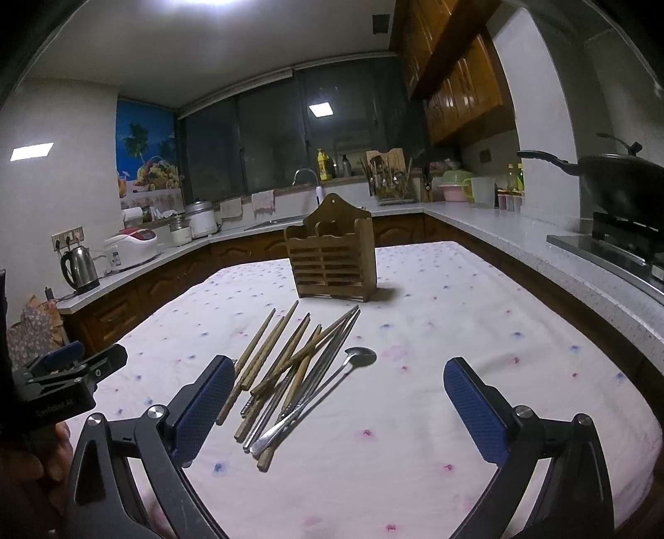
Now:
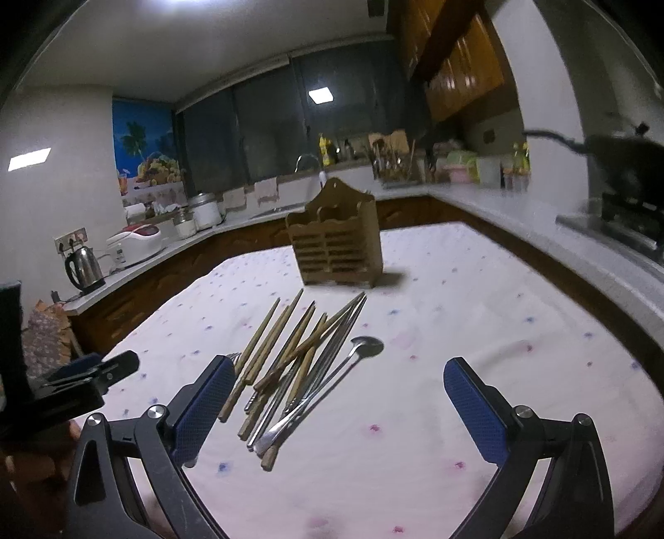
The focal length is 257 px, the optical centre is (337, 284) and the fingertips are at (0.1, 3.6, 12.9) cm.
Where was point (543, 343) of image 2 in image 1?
[530, 355]
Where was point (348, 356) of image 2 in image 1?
[341, 366]
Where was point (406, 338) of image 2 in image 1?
[398, 350]
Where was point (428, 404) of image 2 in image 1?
[418, 411]
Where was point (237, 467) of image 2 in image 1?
[233, 467]
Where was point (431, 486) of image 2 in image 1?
[423, 487]
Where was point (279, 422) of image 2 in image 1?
[275, 425]
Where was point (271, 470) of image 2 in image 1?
[267, 471]
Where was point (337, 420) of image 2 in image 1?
[331, 425]
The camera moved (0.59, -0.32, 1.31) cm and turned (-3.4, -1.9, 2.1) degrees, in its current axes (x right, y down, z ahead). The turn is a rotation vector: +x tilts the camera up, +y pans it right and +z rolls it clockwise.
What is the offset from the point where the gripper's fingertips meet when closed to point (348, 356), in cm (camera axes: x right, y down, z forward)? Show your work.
Match in image 1: (341, 366)
Lens distortion: small
Corrected for the turn = (341, 366) rotated by (3.4, 1.9, -2.1) degrees = (352, 349)
Parallax in y = 349 − 356 = -7 px, too small to triangulate
Estimated depth ≈ 26.7 cm
Right of the camera ≈ 1.1 cm
Down from the camera ≈ 7.8 cm
Offset = (right, down, depth) − fingertips = (1.1, 7.8, 26.7) − (0.1, 3.6, 12.9) = (1.0, 4.2, 13.8) cm
Between the fingers? no
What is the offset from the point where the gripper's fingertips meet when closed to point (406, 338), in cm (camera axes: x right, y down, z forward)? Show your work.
Match in image 1: (398, 350)
Lens distortion: small
Corrected for the turn = (398, 350) rotated by (3.4, 1.9, -2.1) degrees = (408, 332)
Parallax in y = 332 − 338 = -6 px, too small to triangulate
Estimated depth ≈ 27.4 cm
Right of the camera ≈ 7.7 cm
Down from the camera ≈ 6.0 cm
Offset = (right, down, depth) − fingertips = (7.7, 6.0, 27.4) − (0.1, 3.6, 12.9) = (7.6, 2.4, 14.5) cm
Between the fingers? no
